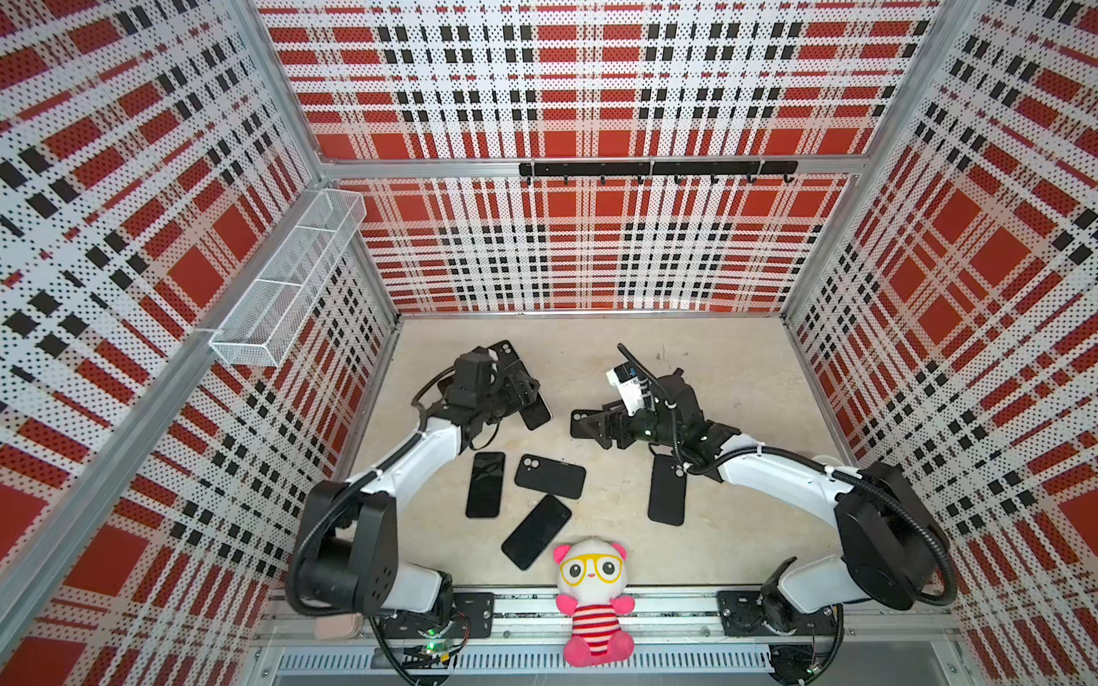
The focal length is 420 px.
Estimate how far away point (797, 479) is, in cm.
51.0
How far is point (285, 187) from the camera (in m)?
0.83
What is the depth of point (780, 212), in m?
1.02
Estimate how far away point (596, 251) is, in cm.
113.0
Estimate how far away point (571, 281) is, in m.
1.21
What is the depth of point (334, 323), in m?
1.00
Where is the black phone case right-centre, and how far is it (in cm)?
(667, 499), 88.3 cm
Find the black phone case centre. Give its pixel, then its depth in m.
(549, 475), 0.920 m
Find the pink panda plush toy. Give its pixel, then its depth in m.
(593, 570), 0.726 m
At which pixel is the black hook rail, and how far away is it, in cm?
(604, 169), 89.7 cm
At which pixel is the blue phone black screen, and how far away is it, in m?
(525, 543), 0.827 m
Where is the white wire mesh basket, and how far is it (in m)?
(251, 335), 0.683 m
